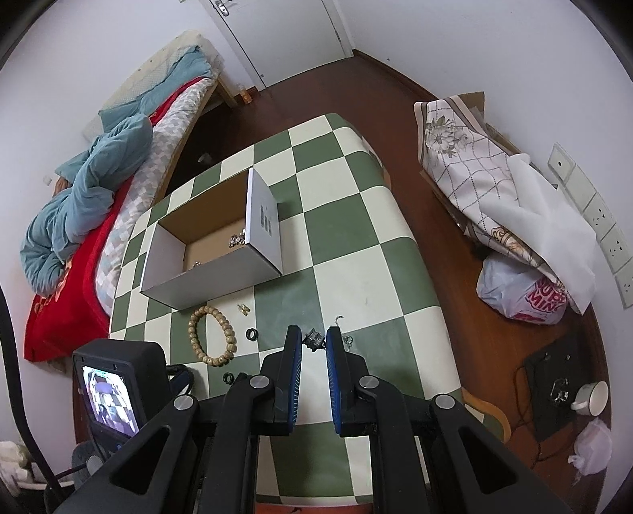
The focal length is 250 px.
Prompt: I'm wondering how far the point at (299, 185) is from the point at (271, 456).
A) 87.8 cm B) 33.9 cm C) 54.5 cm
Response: B) 33.9 cm

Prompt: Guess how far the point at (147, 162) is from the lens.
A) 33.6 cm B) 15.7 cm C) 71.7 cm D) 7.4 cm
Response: C) 71.7 cm

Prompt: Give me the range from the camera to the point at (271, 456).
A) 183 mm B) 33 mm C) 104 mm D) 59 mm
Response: A) 183 mm

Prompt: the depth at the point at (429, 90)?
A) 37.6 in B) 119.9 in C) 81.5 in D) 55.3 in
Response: A) 37.6 in

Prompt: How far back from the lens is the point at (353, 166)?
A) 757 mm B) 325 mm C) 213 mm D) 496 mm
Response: B) 325 mm

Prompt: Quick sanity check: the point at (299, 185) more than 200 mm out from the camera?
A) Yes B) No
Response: A) Yes

